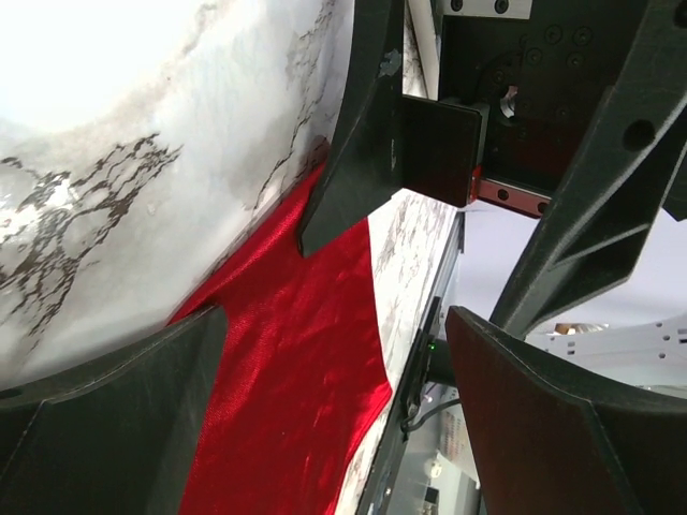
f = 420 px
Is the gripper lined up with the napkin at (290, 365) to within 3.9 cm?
nope
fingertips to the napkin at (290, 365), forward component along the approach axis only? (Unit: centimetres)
1.6 cm
